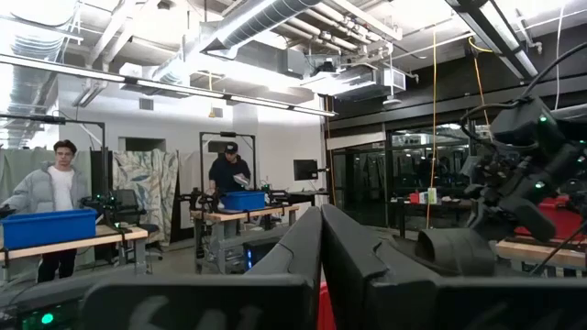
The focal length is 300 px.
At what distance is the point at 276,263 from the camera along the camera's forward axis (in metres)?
0.064

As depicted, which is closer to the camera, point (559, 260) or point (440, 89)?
point (559, 260)

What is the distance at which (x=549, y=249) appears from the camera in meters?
1.652

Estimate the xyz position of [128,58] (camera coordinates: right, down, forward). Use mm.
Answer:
(-2581, -1705, 4565)

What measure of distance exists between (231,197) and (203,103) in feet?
10.320

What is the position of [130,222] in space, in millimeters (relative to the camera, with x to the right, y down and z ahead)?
(-1712, 564, 3067)

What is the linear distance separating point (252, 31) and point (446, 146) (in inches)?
147.41

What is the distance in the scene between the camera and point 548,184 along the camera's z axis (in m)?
0.407

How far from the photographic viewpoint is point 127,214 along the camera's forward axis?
302.9cm

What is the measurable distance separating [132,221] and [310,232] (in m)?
3.503

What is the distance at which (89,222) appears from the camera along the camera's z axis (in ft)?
8.333

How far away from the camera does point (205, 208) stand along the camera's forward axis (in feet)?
12.470

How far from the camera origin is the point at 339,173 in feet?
20.141

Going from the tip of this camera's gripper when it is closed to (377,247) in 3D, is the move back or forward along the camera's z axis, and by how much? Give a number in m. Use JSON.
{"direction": "back", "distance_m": 0.039}

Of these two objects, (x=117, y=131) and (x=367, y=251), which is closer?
(x=367, y=251)

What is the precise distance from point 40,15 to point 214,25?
62.33 inches

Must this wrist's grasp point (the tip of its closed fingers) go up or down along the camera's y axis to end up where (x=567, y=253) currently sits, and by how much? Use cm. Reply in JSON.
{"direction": "down", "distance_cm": 42.8}

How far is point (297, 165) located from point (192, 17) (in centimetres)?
273.2

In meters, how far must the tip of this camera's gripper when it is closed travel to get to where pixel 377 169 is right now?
5.768

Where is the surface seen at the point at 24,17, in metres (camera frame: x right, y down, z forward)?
(-2.561, -1.420, 2.785)

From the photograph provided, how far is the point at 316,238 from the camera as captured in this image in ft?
0.253

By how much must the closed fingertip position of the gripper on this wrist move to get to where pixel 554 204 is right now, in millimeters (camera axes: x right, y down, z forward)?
(1564, 205, 1674)

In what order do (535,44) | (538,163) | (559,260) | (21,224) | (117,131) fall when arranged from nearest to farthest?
(538,163), (559,260), (21,224), (535,44), (117,131)

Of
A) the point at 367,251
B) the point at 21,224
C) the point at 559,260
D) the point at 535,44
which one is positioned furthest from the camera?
the point at 535,44

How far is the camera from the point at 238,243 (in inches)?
145.38

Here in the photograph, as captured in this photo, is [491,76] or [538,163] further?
[491,76]

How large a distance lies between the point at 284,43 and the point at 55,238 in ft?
11.722
